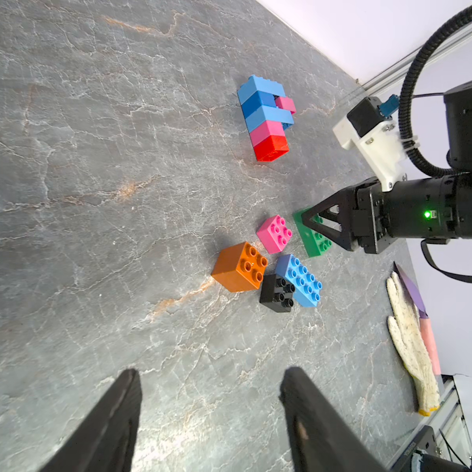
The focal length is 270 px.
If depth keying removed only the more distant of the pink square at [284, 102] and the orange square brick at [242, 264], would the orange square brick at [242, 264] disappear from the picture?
no
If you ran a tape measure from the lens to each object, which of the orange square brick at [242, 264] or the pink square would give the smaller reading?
the orange square brick
